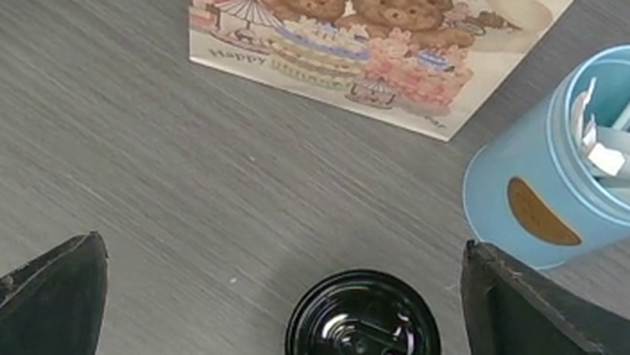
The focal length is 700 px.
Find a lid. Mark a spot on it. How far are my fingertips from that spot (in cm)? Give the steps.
Where the fingertips would meet: pixel (281, 258), depth ≈ 14.9 cm
Lid: pixel (360, 343), depth ≈ 41.3 cm
Forward = object depth - fingertip depth = 41.3 - 14.9 = 26.4 cm
Right of the fingertips ≈ 4.2 cm
Down from the fingertips ≈ 8.2 cm
Straight-line distance = sqrt(forward^2 + right^2 + down^2) = sqrt(26.4^2 + 4.2^2 + 8.2^2) = 28.0 cm
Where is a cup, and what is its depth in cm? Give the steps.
Pixel: (536, 201)
Edge pixels: (549, 96), (604, 244)
Size in pixels = sqrt((604 - 549)^2 + (244 - 96)^2) = 158 px
Physical size ≈ 9.7 cm
Distance from the camera = focal length * physical size / size in pixels = 700 * 9.7 / 158 = 43.0 cm
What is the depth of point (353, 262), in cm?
50.7
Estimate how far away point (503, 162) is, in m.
0.470
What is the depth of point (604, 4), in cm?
61.1
